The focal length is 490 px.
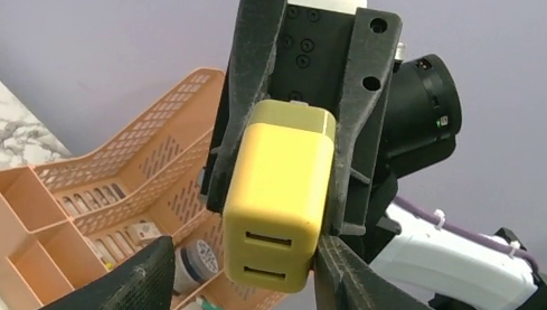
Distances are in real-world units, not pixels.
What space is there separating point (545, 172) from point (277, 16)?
0.667 m

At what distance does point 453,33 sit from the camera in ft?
2.330

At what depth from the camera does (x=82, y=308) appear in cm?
8.6

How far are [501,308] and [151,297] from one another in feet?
1.379

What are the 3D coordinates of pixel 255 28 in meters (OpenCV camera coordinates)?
(-0.008, -0.055, 0.218)

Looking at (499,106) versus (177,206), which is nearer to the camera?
(499,106)

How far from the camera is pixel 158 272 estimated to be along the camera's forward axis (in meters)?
0.121

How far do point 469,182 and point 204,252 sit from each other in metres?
0.429

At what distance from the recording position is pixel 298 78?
22.9cm

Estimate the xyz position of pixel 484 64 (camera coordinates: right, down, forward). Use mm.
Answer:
(306, -130, 714)

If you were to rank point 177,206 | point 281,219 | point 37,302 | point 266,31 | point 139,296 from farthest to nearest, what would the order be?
point 177,206, point 37,302, point 266,31, point 281,219, point 139,296

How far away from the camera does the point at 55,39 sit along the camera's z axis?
0.804m

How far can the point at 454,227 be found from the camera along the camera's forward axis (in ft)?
1.369

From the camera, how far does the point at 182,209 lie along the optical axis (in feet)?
2.589

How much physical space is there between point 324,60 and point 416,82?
0.313ft

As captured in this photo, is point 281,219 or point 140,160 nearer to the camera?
point 281,219

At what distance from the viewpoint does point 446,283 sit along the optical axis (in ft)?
1.375

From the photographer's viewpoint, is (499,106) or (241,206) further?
(499,106)

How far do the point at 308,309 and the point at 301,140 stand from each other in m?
0.790

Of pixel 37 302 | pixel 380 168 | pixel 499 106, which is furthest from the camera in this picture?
pixel 499 106

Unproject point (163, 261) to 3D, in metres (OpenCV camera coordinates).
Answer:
(-0.030, 0.029, 0.129)

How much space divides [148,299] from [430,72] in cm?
24.4

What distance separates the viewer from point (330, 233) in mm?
158
